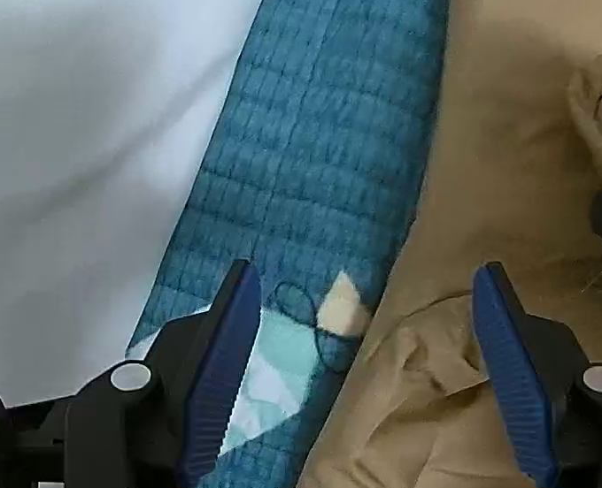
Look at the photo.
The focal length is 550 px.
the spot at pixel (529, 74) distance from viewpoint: 219 mm
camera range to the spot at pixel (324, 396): 231 mm
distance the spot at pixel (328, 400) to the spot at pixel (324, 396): 2 mm
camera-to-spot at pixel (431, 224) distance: 216 mm
